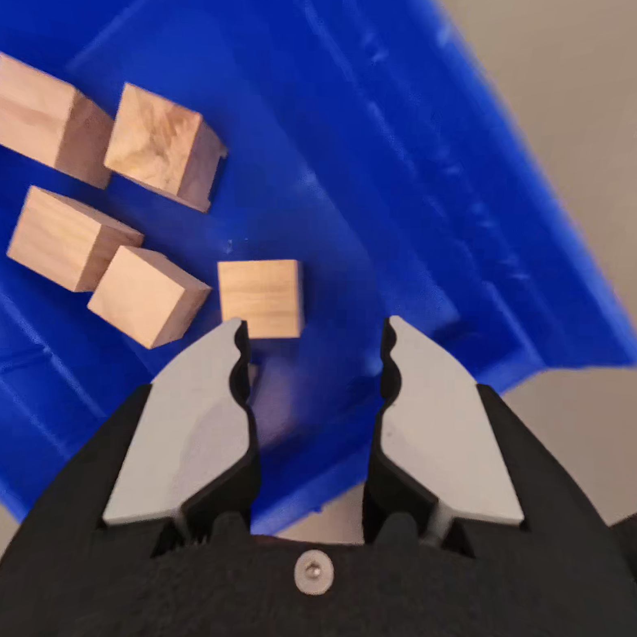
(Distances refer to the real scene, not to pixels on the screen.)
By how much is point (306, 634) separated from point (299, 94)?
0.229 metres

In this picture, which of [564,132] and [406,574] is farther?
[564,132]

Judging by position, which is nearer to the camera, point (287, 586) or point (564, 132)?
point (287, 586)

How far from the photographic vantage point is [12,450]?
127 millimetres

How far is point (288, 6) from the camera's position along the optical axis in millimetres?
160

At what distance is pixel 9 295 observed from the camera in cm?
16.7

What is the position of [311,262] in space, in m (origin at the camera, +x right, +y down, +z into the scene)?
(-0.004, -0.033, 0.204)

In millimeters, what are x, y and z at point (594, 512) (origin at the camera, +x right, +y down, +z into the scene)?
(51, 36, 58)

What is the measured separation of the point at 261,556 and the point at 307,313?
0.540 feet

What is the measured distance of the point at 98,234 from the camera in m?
0.170

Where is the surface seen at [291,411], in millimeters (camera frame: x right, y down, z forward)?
(-18, 63, 214)

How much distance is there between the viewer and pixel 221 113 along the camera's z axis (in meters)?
0.200

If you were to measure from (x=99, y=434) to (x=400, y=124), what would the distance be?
5.85 inches

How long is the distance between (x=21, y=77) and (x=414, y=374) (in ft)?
0.732

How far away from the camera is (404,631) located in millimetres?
40

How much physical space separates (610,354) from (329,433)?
14.4 cm

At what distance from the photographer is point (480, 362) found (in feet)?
0.551

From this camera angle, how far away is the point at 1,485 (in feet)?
0.384

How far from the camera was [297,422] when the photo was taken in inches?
8.44

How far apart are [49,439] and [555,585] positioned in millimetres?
181
